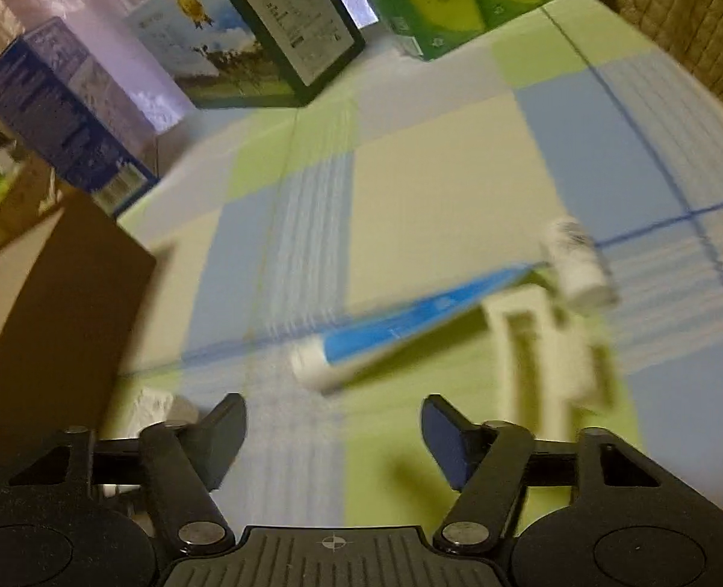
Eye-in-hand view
<question>What distance separates the blurred tube at pixel [407, 331] from the camera? Tell me briefly.</question>
<answer>Estimated at 23.2 cm.</answer>
<question>I'd like to know which is nearer the camera: the surface at [330, 447] or the checked green-and-blue tablecloth at pixel [431, 181]. Answer in a sentence.</question>
<answer>It looks like the surface at [330, 447] is nearer.</answer>
<question>Estimate the distance between the camera and the surface at [270, 328]. Tell me briefly.</question>
<answer>Estimated at 31.3 cm.</answer>
<question>What's nearer the camera in this picture, the surface at [357, 459] or the surface at [177, 392]? Answer in a sentence.</question>
<answer>The nearer one is the surface at [357, 459].</answer>
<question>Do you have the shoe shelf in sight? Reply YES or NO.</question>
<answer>NO.</answer>
